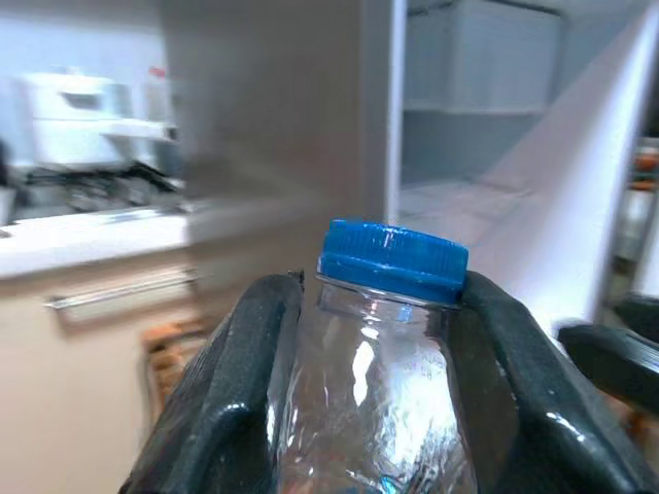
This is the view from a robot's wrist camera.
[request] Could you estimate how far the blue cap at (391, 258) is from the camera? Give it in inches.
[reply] About 3.3 inches from the camera.
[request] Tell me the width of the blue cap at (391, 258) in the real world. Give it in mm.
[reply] I'd put it at 13 millimetres.
